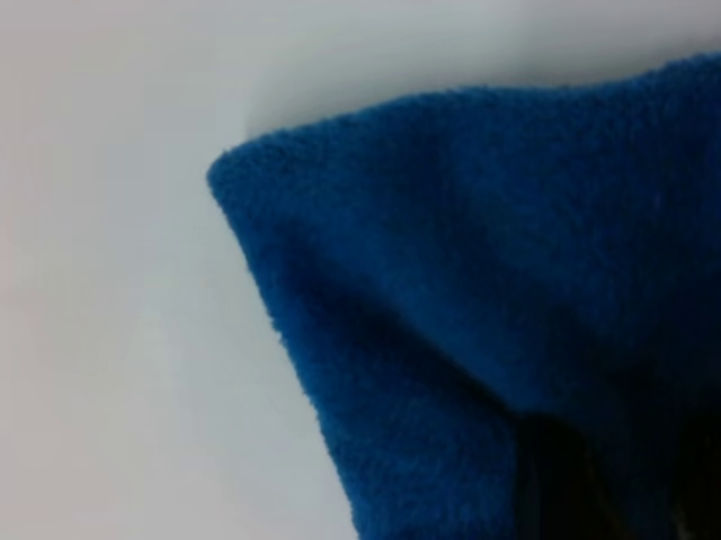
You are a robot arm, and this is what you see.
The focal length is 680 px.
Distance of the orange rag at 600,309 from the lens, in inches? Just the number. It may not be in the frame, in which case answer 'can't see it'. can't see it
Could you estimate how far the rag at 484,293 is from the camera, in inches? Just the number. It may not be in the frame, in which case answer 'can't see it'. 5
